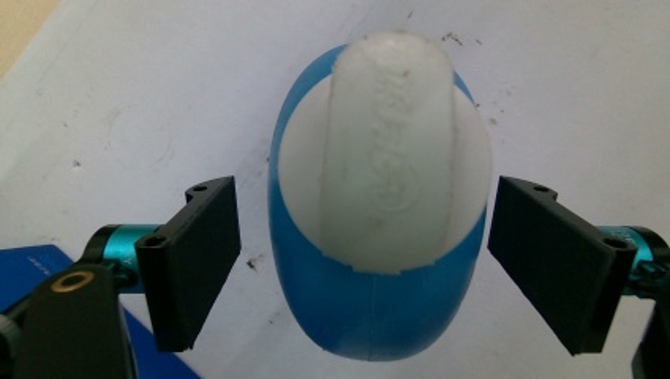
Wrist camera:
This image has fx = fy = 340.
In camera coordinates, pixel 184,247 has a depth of 3 inches.
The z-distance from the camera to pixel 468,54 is 9 inches.
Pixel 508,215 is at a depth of 4 inches.
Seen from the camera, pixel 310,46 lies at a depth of 10 inches.
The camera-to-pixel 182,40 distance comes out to 10 inches.
